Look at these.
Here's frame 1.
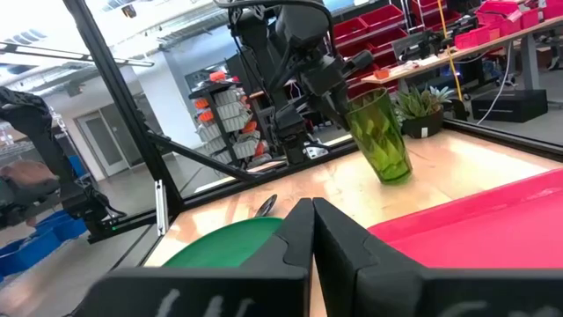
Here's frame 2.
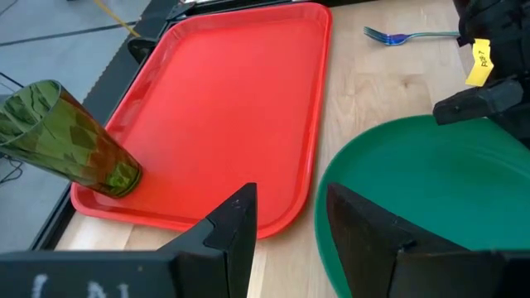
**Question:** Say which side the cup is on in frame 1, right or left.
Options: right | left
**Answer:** right

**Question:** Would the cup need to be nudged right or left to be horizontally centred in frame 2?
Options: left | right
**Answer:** right

